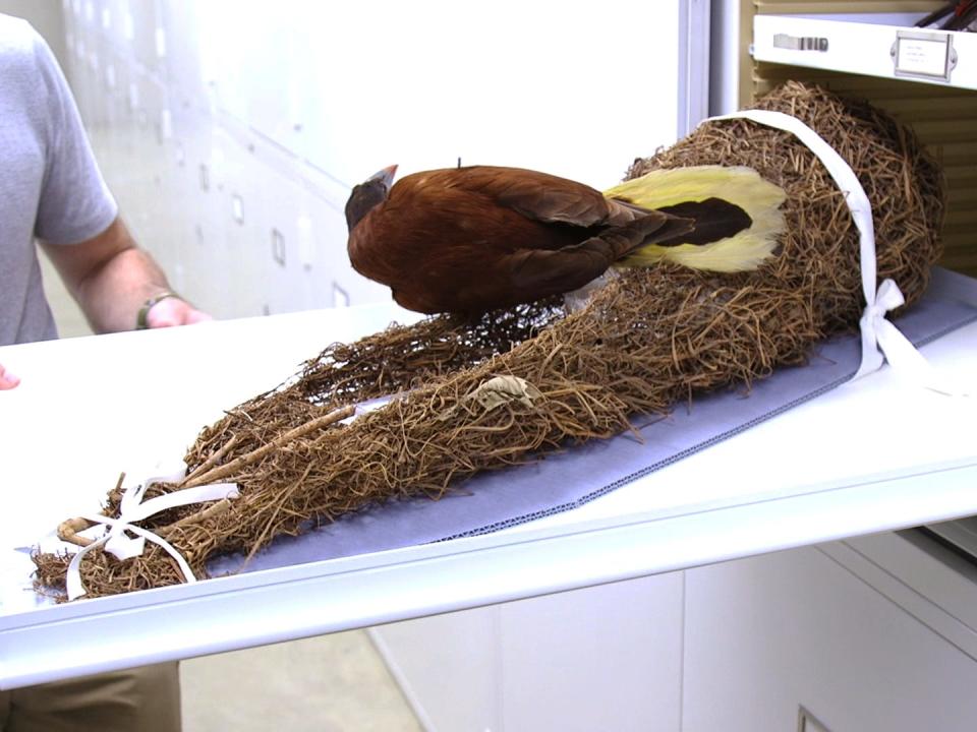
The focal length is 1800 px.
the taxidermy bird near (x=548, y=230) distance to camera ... 1.7 m.
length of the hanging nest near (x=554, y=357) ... 0.9 m.
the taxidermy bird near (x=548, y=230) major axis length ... 0.4 m.
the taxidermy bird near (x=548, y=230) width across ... 0.1 m.
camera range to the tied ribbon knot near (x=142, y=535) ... 1.5 m.
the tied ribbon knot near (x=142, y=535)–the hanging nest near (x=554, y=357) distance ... 0.4 m.
